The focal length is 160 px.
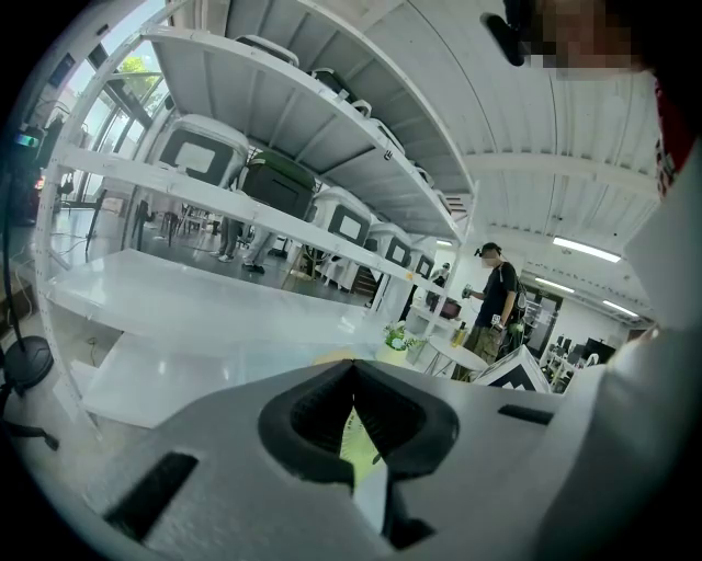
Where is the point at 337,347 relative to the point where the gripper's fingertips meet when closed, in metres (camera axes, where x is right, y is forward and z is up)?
(-0.059, 0.505, -0.216)

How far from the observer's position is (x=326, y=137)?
582 mm

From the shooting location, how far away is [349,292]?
3908 millimetres

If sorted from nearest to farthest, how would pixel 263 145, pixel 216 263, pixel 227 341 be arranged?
pixel 227 341 → pixel 263 145 → pixel 216 263

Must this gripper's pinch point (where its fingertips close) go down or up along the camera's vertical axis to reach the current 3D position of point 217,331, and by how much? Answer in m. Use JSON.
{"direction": "down", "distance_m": 0.104}

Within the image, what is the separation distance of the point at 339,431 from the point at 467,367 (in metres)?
1.070

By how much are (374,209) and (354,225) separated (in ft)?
2.104

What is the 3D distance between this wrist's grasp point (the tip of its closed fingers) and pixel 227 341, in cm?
47.2

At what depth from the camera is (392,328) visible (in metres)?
0.600

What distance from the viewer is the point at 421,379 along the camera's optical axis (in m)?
0.077

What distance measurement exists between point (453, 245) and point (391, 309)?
13.911 ft

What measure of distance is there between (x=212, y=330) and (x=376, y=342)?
703mm

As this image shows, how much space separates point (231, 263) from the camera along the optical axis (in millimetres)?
2562

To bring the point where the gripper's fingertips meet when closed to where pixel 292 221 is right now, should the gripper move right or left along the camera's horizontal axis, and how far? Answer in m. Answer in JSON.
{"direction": "left", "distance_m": 0.165}

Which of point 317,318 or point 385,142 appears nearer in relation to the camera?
point 385,142

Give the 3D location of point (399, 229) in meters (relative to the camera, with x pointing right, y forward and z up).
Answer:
(0.292, 0.931, 0.295)

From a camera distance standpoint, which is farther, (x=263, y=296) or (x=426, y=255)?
(x=426, y=255)

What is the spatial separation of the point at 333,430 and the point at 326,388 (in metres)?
0.036

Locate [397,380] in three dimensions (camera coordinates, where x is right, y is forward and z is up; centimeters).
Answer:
(2.5, 7.8, -5.4)

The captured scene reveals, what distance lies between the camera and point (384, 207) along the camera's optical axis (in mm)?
1187

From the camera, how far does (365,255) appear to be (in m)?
0.599

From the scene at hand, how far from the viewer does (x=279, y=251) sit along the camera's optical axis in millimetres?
4909

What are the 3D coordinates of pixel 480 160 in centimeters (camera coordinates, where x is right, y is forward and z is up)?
(171.7, 154.8, 156.9)

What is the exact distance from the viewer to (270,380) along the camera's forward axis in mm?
74

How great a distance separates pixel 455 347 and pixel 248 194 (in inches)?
60.71

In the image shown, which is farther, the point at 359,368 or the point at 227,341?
the point at 227,341

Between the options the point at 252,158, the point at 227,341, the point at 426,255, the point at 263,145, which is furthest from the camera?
the point at 426,255
